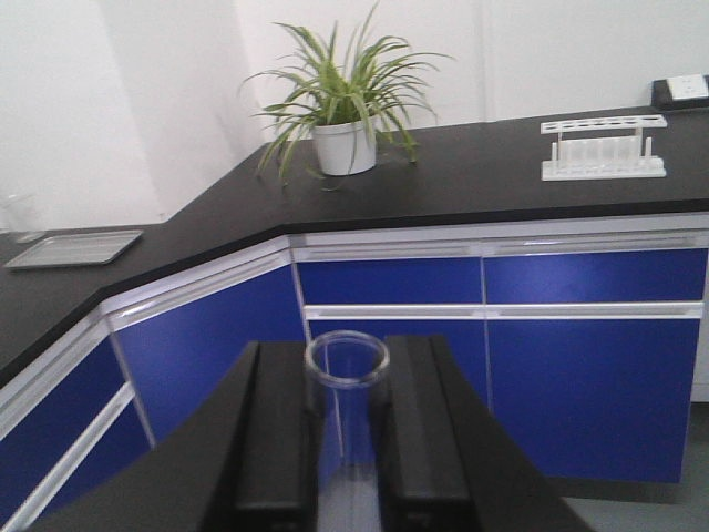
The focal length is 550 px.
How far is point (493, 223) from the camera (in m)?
1.018
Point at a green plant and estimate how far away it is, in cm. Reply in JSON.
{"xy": [370, 89], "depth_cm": 131.6}
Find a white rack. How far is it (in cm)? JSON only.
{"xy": [599, 157], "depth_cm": 109.6}
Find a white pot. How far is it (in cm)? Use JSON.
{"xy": [346, 149], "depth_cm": 130.8}
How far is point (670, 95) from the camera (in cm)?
145.4
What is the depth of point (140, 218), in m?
1.217
